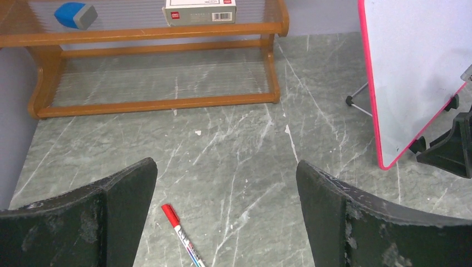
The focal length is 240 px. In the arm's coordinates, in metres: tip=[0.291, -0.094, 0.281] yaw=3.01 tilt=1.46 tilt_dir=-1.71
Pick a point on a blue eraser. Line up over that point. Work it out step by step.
Blue eraser: pixel (75, 15)
Going straight down, the gripper lands at: (225, 238)
Gap right in the picture ~ -0.250 m
Gap up in the picture ~ 0.300 m
Picture right, in the arm's axes = (cos(yaw), sin(yaw)) = (cos(3.01), sin(3.01)) = (-0.991, 0.131)
Picture up, in the arm's axes = (-sin(yaw), cos(yaw)) = (-0.131, -0.991)
Move = gap right * picture right + gap up * picture up = -0.250 * (-0.991, 0.131) + 0.300 * (-0.131, -0.991) = (0.208, -0.330) m
New position = tip + move = (0.291, -0.094) + (0.208, -0.330) = (0.499, -0.424) m
Distance to move = sqrt(0.208**2 + (-0.330)**2) = 0.390 m
Lined up already (within 0.02 m)? 0.390 >= 0.02, so no
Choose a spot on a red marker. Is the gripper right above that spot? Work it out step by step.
Red marker: pixel (167, 208)
Going straight down, the gripper lands at: (225, 238)
Gap right in the picture ~ -0.095 m
Gap up in the picture ~ 0.043 m
Picture right, in the arm's axes = (cos(yaw), sin(yaw)) = (cos(3.01), sin(3.01)) = (-0.991, 0.131)
Picture up, in the arm's axes = (-sin(yaw), cos(yaw)) = (-0.131, -0.991)
Move = gap right * picture right + gap up * picture up = -0.095 * (-0.991, 0.131) + 0.043 * (-0.131, -0.991) = (0.089, -0.055) m
New position = tip + move = (0.291, -0.094) + (0.089, -0.055) = (0.380, -0.149) m
Distance to move = sqrt(0.089**2 + (-0.055)**2) = 0.105 m
Lined up (within 0.02 m)? 0.105 >= 0.02, so no
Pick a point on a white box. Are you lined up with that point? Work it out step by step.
White box: pixel (186, 12)
Going straight down, the gripper lands at: (225, 238)
Gap right in the picture ~ -0.072 m
Gap up in the picture ~ 0.303 m
Picture right, in the arm's axes = (cos(yaw), sin(yaw)) = (cos(3.01), sin(3.01)) = (-0.991, 0.131)
Picture up, in the arm's axes = (-sin(yaw), cos(yaw)) = (-0.131, -0.991)
Move = gap right * picture right + gap up * picture up = -0.072 * (-0.991, 0.131) + 0.303 * (-0.131, -0.991) = (0.032, -0.310) m
New position = tip + move = (0.291, -0.094) + (0.032, -0.310) = (0.323, -0.404) m
Distance to move = sqrt(0.032**2 + (-0.310)**2) = 0.312 m
Lined up (within 0.02 m)? 0.312 >= 0.02, so no
